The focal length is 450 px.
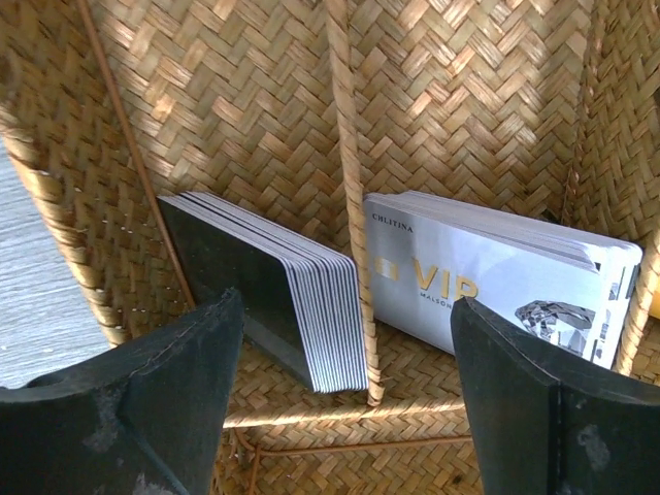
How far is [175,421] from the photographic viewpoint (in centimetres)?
9.3

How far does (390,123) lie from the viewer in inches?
6.65

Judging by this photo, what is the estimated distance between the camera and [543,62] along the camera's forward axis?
0.515 ft

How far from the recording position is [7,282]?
8.42 inches

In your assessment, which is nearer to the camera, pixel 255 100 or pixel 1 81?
pixel 1 81

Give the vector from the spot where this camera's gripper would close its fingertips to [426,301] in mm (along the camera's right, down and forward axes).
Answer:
(31, 3, 17)

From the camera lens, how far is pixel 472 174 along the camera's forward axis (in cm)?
17.8

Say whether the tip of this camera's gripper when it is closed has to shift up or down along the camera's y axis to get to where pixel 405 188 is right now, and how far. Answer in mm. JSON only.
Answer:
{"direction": "up", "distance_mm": 42}

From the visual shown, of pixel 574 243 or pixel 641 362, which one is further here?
pixel 641 362

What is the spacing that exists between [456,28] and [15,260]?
21.0cm

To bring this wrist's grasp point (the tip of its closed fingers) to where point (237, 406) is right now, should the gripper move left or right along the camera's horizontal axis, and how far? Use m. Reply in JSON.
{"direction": "left", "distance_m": 0.039}

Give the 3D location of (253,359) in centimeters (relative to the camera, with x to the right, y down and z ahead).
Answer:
(-3.1, 4.6, 18.3)

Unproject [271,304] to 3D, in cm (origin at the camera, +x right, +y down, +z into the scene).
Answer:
(-1.9, 1.9, 14.9)

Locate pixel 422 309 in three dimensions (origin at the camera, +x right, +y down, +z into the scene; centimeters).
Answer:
(3.6, 2.4, 17.0)

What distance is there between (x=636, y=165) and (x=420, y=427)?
179 millimetres

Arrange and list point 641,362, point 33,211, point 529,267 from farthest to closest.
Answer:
point 33,211, point 641,362, point 529,267

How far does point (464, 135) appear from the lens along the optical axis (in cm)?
17.0

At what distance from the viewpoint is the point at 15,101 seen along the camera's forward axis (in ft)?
0.381

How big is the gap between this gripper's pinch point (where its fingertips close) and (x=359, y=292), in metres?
0.014

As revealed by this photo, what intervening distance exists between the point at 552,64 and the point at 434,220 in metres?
0.073

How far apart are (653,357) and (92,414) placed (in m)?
0.183

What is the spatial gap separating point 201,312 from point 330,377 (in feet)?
0.180

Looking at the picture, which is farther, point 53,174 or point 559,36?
point 559,36

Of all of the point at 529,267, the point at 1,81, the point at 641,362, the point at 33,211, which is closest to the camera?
the point at 1,81

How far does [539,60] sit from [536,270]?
0.079 m

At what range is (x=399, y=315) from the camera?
180mm

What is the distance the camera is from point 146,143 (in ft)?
0.574
